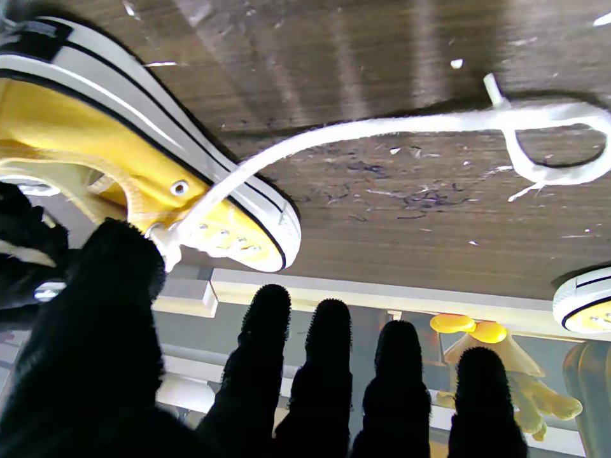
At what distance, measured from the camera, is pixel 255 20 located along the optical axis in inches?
5.34

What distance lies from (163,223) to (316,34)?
126 millimetres

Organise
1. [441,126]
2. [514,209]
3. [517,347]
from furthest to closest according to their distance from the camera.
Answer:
[517,347], [514,209], [441,126]

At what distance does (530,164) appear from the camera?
185mm

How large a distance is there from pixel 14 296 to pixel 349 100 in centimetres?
20.6

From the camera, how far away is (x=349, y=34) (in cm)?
13.3

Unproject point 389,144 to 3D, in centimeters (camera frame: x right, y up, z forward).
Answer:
(4.8, 4.7, 19.8)

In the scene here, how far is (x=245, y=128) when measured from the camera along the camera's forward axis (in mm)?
209

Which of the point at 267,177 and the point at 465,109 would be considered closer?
the point at 465,109

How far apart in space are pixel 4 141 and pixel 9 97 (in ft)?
0.06

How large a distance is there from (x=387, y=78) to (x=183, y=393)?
0.56 meters

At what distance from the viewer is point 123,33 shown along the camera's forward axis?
0.16 metres

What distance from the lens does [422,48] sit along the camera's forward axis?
0.13 meters

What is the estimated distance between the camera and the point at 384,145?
0.657ft

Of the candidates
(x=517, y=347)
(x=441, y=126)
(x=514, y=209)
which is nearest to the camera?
(x=441, y=126)

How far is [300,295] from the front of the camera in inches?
21.14

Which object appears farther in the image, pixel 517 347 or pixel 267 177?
pixel 517 347

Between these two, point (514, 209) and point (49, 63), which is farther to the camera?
point (514, 209)

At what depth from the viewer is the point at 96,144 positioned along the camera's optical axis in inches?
6.37

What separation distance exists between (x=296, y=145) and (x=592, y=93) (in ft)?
0.45

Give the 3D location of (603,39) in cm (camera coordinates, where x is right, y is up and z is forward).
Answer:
(9.7, 6.2, 11.3)

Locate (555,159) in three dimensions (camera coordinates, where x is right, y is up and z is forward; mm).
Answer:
(128, 35, 176)

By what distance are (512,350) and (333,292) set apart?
0.24m
